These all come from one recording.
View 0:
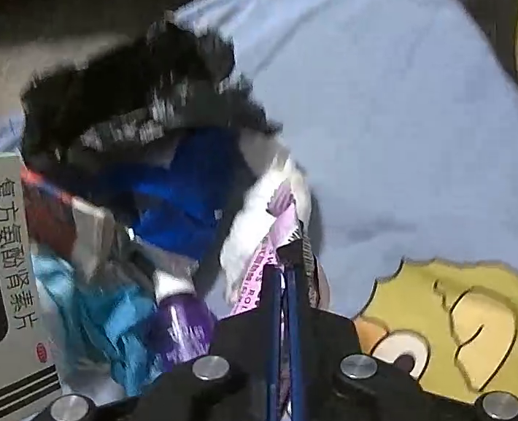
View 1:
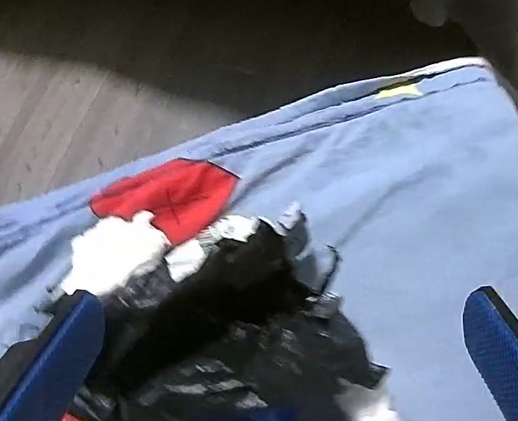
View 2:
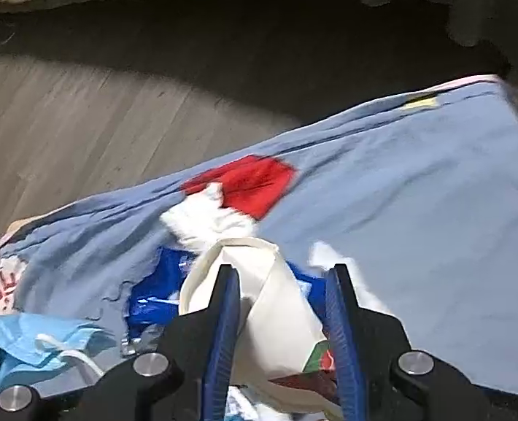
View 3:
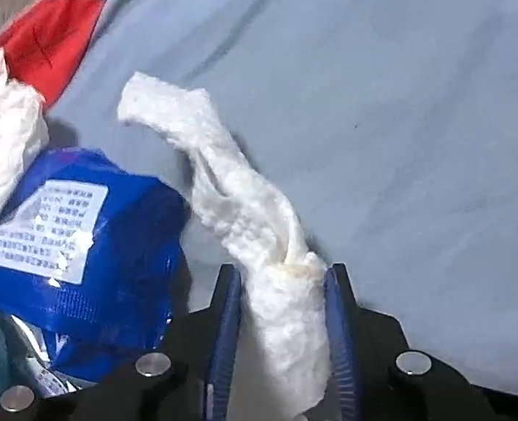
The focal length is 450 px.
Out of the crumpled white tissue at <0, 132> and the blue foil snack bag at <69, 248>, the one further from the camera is the crumpled white tissue.
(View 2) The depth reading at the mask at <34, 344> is 18.5 cm.
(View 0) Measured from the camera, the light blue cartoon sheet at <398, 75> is 24.1 cm away.
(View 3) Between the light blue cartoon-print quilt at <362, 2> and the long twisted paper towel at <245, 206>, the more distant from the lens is the light blue cartoon-print quilt.
